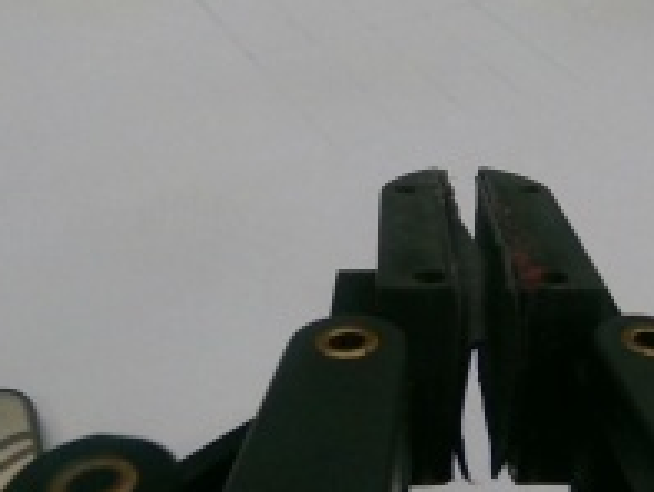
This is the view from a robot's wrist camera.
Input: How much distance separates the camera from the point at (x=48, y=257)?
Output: approx. 231 millimeters
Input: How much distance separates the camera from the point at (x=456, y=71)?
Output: approx. 316 millimeters
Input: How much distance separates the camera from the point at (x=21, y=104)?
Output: approx. 283 millimeters
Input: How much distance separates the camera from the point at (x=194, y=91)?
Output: approx. 295 millimeters
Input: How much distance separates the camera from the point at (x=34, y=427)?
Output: approx. 189 millimeters
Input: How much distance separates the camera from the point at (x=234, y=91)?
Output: approx. 296 millimeters
